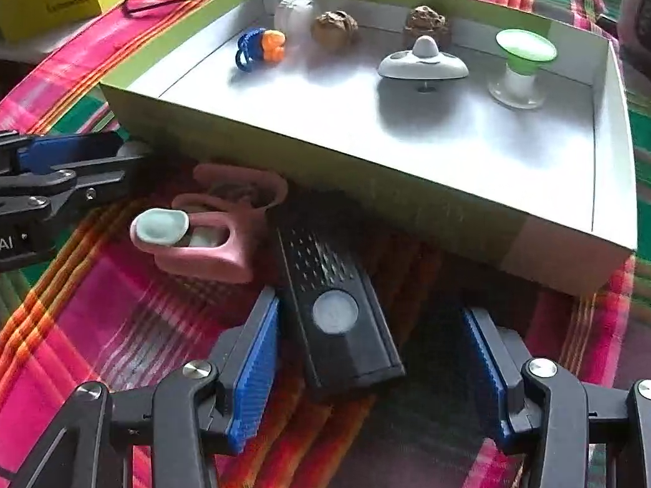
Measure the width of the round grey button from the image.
about 0.013 metres
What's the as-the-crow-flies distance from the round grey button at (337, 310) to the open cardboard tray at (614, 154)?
about 0.125 metres
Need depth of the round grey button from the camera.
about 0.104 metres
